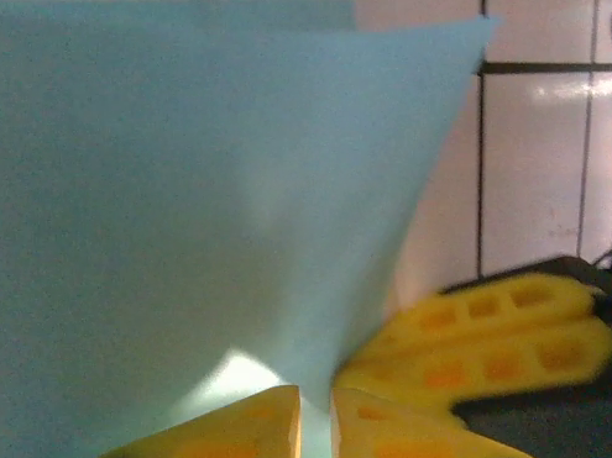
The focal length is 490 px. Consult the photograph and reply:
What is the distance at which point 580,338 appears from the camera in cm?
10.0

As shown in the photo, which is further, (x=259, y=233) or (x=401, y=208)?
(x=401, y=208)

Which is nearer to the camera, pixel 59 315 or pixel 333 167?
pixel 59 315

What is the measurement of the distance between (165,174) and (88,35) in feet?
0.080

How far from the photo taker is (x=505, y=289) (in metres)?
0.128

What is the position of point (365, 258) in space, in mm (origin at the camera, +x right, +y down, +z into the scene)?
(15, 8, 125)

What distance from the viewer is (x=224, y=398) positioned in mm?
100

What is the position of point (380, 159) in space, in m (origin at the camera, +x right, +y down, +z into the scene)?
(0.019, -0.018, 0.124)

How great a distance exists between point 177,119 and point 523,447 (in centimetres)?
9.0

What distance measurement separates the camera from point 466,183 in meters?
0.155

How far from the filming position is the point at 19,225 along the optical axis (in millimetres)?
70

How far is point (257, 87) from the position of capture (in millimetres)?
95

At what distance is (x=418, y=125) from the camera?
5.24 inches

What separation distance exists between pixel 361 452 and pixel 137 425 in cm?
4.4

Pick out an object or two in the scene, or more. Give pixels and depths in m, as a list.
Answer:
- paper (161, 180): 0.084 m

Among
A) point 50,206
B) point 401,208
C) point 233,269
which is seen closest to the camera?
point 50,206

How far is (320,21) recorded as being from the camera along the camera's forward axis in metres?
0.104
